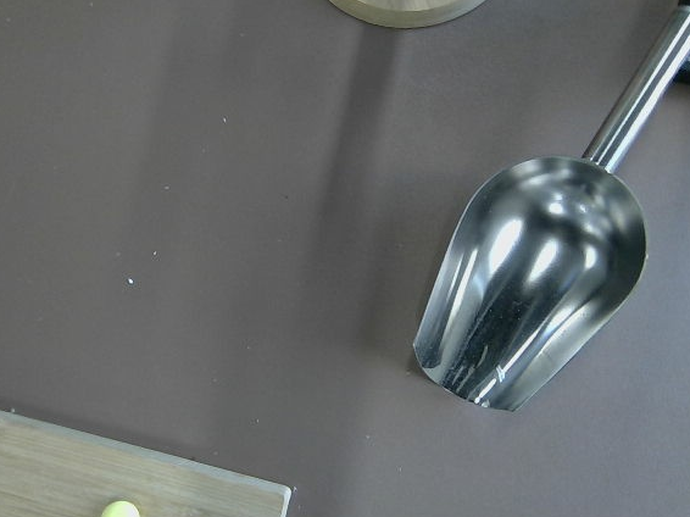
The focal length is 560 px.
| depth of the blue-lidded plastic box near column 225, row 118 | No blue-lidded plastic box in view. |
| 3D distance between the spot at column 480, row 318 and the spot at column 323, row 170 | 132 millimeters. |
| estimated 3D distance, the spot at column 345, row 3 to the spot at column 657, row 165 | 216 millimeters. |
